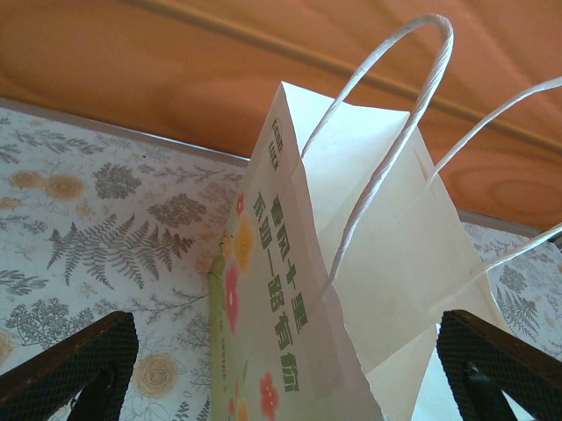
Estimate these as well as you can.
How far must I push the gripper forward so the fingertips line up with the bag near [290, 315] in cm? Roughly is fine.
7 centimetres
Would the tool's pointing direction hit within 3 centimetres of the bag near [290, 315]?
no
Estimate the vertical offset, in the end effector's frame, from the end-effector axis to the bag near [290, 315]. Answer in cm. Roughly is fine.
down by 6 centimetres
